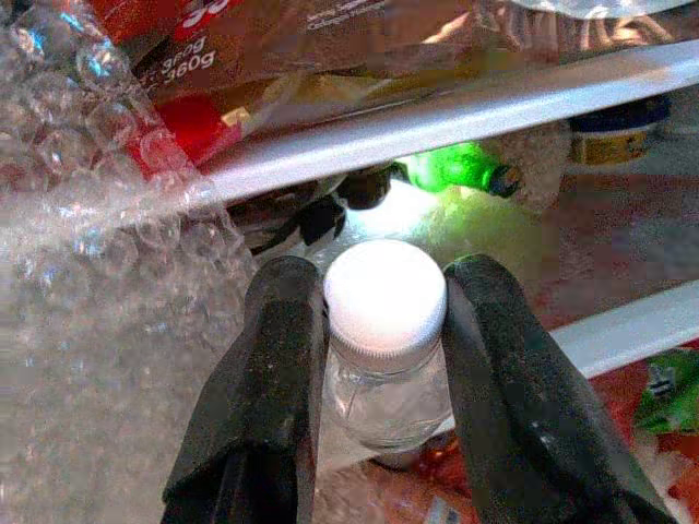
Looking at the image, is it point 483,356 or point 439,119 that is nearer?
point 483,356

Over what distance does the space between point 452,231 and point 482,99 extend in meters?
0.291

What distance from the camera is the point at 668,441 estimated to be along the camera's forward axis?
0.395 meters

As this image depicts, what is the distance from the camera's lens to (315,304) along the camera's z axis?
0.083 metres

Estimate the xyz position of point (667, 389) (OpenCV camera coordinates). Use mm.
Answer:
(265, 108, 372)

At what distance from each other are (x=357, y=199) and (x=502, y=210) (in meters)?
0.152

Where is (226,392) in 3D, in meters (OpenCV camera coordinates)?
(-0.018, 0.019, 0.063)

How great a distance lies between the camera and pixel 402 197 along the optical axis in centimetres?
51.5

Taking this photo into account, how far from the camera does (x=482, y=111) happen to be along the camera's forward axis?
0.166m

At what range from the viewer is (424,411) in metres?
0.111

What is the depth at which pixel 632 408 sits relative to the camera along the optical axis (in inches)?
14.96

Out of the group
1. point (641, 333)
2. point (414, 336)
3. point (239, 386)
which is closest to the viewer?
point (239, 386)

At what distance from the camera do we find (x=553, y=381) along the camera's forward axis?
0.202ft

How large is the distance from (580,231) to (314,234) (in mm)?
259

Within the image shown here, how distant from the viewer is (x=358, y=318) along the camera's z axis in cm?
9.0

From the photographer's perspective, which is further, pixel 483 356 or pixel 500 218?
pixel 500 218

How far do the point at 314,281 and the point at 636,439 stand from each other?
0.424m

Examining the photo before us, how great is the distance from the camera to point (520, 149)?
43.7 centimetres

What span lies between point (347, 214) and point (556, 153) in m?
0.219

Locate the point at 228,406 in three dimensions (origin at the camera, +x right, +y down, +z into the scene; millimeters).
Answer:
(-17, 20, 61)

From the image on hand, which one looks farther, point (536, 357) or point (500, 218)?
point (500, 218)

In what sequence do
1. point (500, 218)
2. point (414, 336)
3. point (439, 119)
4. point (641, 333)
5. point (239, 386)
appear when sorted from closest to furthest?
point (239, 386) < point (414, 336) < point (439, 119) < point (641, 333) < point (500, 218)

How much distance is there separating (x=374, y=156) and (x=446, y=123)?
0.030 metres
